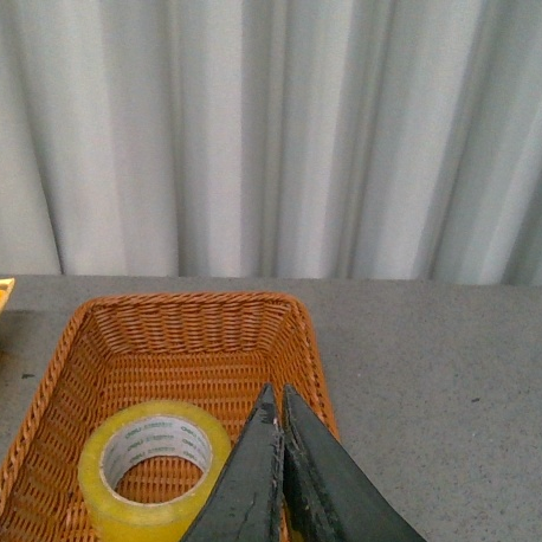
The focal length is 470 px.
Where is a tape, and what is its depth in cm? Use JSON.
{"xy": [137, 533], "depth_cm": 29.5}
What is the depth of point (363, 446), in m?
0.42
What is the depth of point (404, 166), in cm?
60.2
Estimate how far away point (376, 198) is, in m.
0.65
